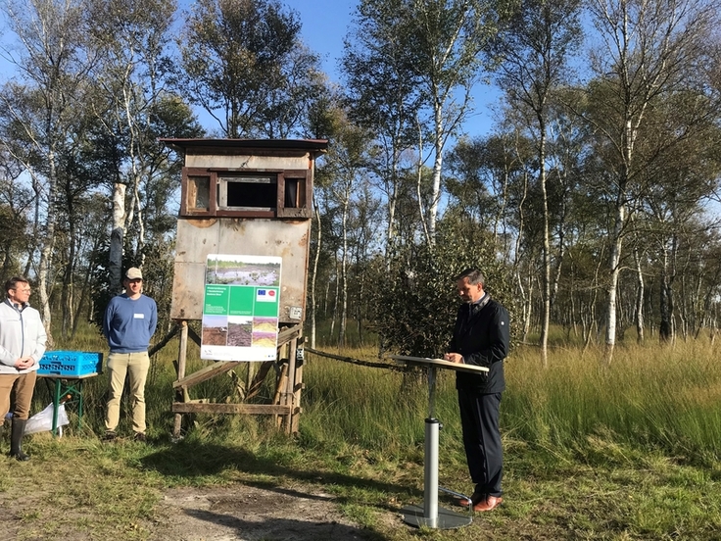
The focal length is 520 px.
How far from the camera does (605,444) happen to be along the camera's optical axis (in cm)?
543

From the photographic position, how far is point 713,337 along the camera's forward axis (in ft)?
31.3

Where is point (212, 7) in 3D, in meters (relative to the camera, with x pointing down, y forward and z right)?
(-8.84, 17.48, -4.99)

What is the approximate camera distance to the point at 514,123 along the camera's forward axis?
23.0 metres

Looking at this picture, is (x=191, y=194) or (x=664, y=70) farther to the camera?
(x=664, y=70)

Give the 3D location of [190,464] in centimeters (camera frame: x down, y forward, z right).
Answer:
(203, 546, -178)

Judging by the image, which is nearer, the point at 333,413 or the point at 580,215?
the point at 333,413

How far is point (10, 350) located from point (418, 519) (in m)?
4.49

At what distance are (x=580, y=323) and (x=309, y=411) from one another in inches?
1433

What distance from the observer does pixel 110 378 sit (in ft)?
20.3

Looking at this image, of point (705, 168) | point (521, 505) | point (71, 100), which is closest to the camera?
point (521, 505)

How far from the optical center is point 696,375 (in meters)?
7.13

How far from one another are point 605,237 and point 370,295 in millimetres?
20421

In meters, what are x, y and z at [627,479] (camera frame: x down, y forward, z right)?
(1.91, 4.76, 2.44)

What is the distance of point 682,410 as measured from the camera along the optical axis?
570 centimetres

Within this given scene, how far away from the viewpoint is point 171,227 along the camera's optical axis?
2911cm

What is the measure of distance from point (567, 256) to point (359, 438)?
2262 cm

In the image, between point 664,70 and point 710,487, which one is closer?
point 710,487

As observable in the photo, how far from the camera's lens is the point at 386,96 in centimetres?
1775

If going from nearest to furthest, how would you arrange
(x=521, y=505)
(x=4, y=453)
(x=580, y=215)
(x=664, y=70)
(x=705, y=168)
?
(x=521, y=505)
(x=4, y=453)
(x=664, y=70)
(x=705, y=168)
(x=580, y=215)

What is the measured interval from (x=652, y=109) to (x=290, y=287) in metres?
11.0

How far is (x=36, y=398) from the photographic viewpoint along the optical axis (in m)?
7.45

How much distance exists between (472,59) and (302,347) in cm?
1030
